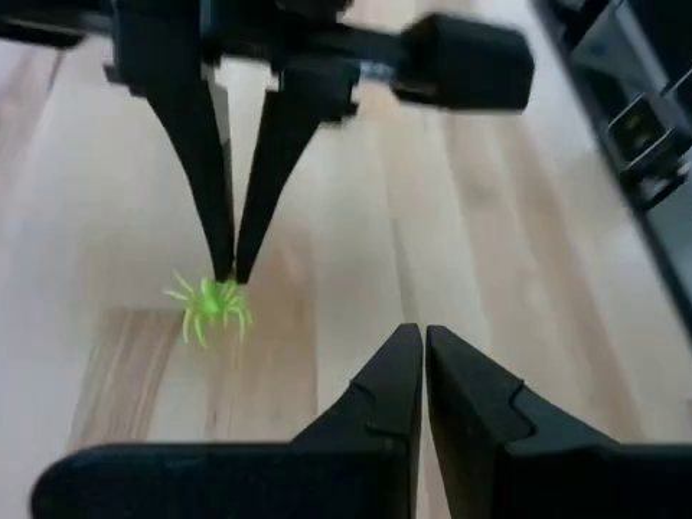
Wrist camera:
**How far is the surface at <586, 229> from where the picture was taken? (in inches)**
11.7 in

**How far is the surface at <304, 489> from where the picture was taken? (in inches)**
1.4 in

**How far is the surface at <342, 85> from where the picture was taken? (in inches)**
5.8 in

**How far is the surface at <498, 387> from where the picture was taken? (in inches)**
2.8 in

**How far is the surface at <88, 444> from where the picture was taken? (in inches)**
6.6 in

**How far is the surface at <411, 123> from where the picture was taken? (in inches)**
12.1 in

